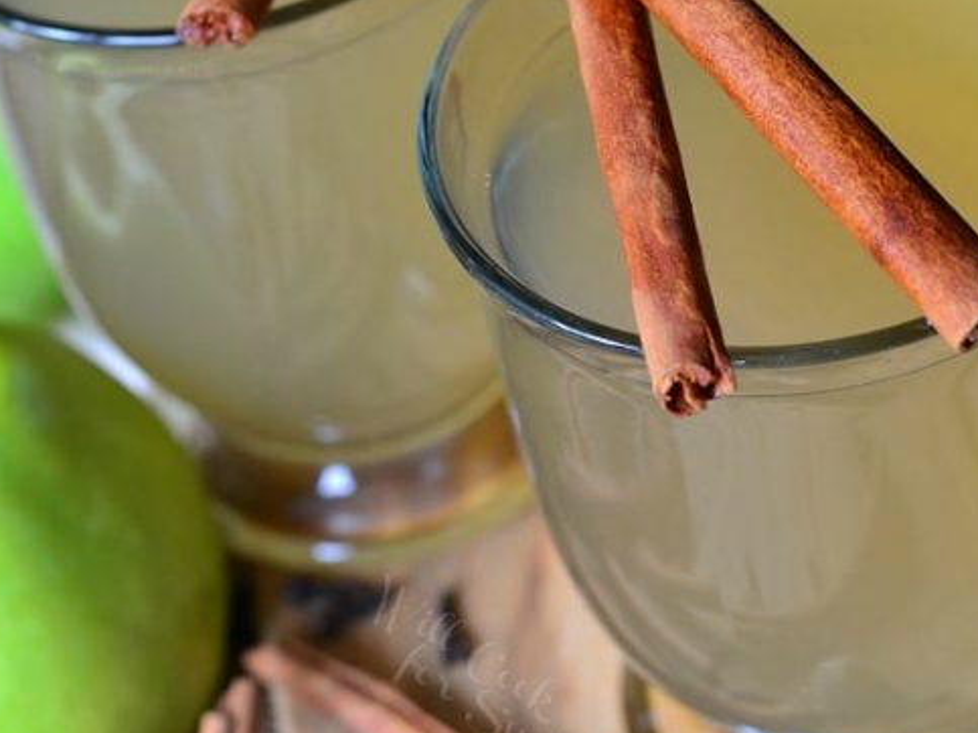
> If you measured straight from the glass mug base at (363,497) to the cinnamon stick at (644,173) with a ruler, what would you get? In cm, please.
around 15.3 centimetres
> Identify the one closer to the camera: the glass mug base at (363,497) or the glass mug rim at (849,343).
the glass mug rim
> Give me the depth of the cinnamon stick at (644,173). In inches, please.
around 14.0 inches
